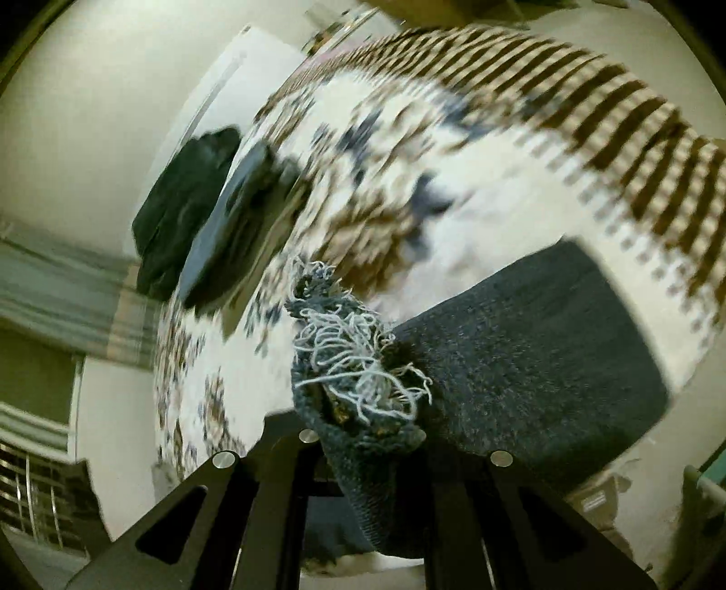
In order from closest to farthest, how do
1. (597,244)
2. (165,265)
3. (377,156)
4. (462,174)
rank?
1. (597,244)
2. (462,174)
3. (377,156)
4. (165,265)

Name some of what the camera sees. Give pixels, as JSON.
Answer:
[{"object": "checked cover", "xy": [590, 100]}, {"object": "denim leg", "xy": [536, 354]}]

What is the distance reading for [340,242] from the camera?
338 mm

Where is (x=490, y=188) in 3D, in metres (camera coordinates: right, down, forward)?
(0.113, -0.105, 0.214)

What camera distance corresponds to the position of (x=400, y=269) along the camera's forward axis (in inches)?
10.42

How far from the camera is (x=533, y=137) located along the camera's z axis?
19.1cm

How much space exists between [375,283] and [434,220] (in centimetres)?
8.6

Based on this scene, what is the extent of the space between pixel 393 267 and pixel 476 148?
0.501ft

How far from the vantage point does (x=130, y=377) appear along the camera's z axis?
4.023 feet

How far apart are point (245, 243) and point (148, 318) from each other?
1.65 m

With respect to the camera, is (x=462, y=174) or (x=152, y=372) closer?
(x=462, y=174)

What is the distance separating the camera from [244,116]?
1224 mm

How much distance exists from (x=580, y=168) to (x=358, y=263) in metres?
0.25

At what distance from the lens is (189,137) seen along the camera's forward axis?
1211mm

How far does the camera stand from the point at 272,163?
1.362 feet

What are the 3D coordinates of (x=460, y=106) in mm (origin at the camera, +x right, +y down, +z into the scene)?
(120, -246, 264)

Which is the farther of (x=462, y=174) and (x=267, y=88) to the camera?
(x=267, y=88)

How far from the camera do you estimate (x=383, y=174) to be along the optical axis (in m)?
0.32
